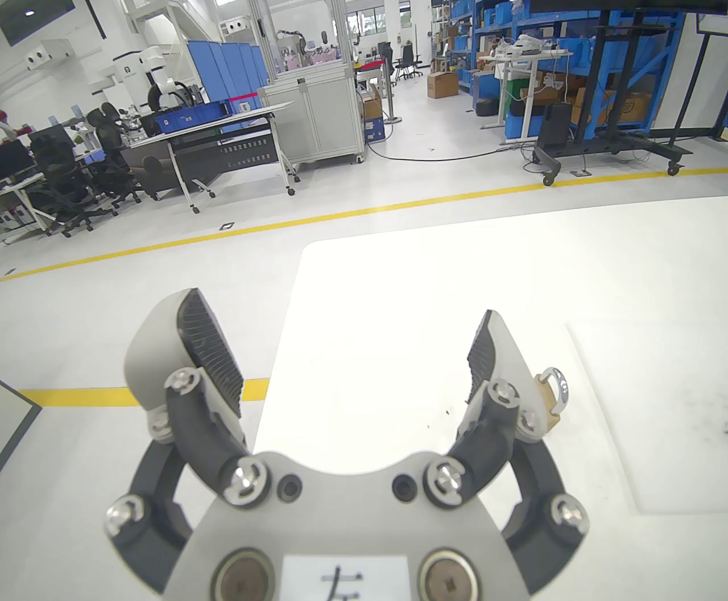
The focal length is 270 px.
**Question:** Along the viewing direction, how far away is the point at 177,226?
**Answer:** Estimated at 2.72 metres.

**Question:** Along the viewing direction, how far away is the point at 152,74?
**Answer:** Estimated at 2.53 metres.

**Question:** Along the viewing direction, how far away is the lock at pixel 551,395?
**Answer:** Estimated at 0.24 metres.

